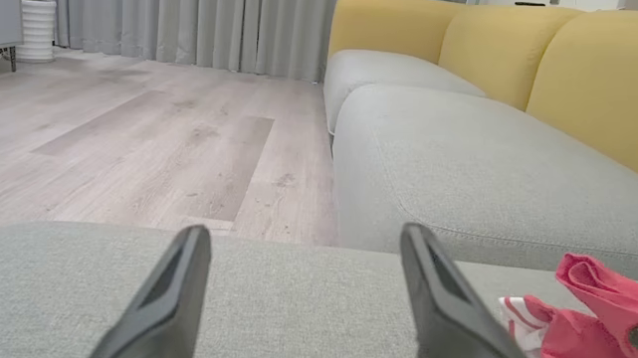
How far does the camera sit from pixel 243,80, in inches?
129.9 in, roughly.

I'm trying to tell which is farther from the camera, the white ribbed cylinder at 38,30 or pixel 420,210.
It's the white ribbed cylinder at 38,30.

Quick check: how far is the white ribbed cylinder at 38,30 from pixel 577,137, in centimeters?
Approximately 289.7 cm.

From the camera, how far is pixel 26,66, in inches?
Estimated at 110.2 in.

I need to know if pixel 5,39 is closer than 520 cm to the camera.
Yes.

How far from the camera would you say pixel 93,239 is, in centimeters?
It's roughly 40.6 cm from the lens.

